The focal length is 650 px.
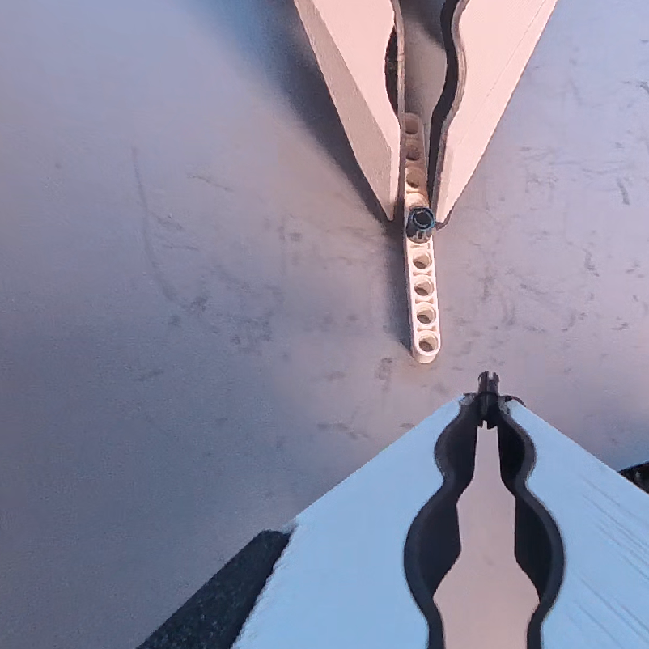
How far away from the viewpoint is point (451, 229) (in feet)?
0.66

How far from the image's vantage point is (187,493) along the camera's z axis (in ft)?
0.59

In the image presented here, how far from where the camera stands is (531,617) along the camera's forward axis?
163 millimetres

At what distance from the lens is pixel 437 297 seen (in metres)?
0.19

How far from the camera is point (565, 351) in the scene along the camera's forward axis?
189 millimetres

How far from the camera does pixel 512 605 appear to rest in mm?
164
